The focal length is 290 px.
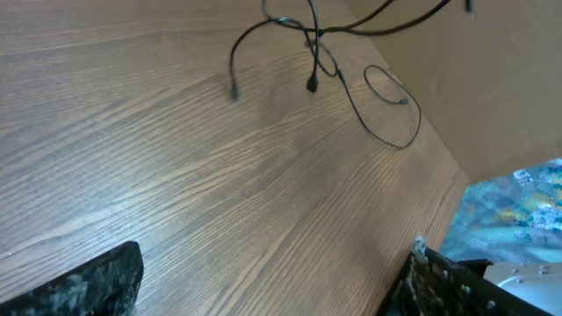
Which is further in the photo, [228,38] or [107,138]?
[228,38]

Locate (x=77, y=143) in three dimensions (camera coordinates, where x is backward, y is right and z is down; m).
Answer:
(-0.338, -0.244, -0.018)

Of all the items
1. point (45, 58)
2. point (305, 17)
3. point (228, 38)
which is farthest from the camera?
point (305, 17)

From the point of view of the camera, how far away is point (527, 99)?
2.286 feet

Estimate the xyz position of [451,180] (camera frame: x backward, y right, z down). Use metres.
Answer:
(-0.798, 0.478, 0.062)

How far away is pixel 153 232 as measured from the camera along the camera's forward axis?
34.3 cm

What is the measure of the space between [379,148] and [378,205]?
0.152 meters

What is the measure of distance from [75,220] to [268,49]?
46.2 cm

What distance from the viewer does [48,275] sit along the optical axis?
0.278 metres

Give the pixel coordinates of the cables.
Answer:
(325,61)

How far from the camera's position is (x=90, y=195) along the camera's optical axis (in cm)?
32.3

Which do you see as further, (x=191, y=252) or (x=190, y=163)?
(x=190, y=163)

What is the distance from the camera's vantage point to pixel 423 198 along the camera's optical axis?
0.685 m

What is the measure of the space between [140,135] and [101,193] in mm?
91

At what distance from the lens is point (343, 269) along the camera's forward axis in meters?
0.473

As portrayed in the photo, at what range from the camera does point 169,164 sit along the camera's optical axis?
15.23 inches

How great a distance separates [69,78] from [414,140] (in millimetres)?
759

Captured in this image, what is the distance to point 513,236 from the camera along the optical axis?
2.762 feet
